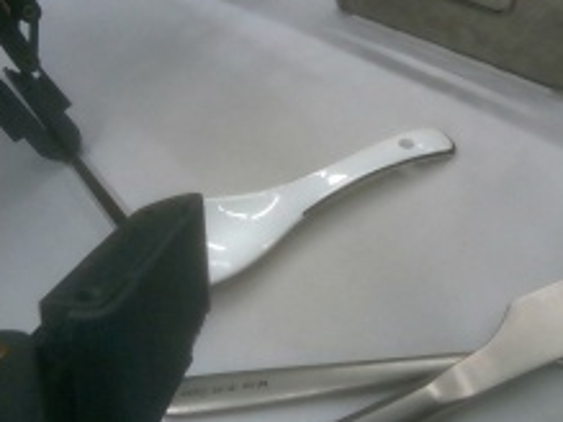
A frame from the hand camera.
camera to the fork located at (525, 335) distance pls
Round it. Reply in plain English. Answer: About 16 cm.
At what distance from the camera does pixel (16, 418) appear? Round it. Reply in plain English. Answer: It's roughly 6 cm from the lens.
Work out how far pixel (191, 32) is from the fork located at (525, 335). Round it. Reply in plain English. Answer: It's about 26 cm.
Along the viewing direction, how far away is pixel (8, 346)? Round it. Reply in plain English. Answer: I'd estimate 7 cm.
